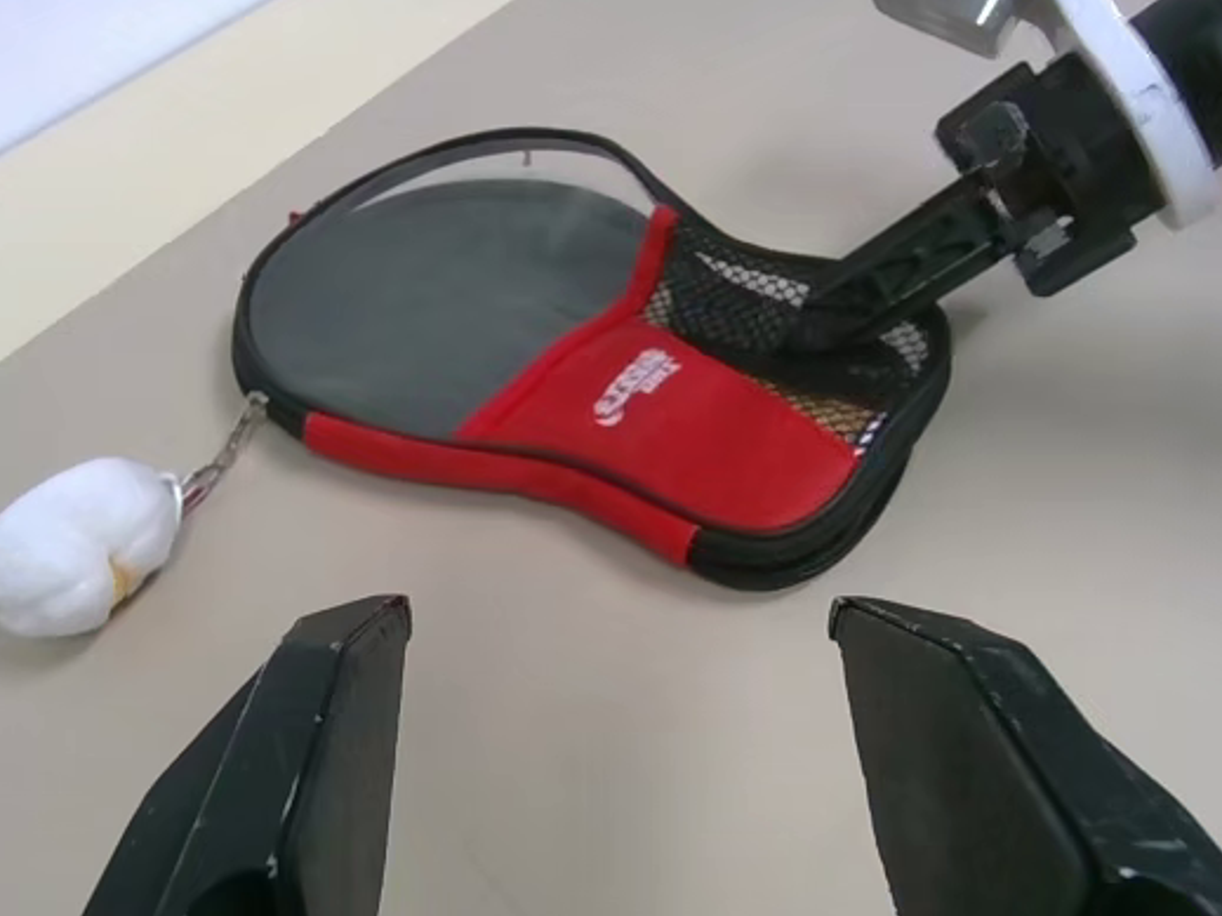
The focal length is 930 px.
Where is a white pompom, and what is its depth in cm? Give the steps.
Position in the image: (88, 533)
Edge pixels: (26, 493), (127, 595)
Size in pixels = sqrt((127 - 26)^2 + (595 - 493)^2) = 144 px
True size: about 3.8 cm
Distance = focal length * true size / size in pixels = 930 * 3.8 / 144 = 24.5 cm
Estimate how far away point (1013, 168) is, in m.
0.24
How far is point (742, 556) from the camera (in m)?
0.25
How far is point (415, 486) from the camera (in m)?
0.29
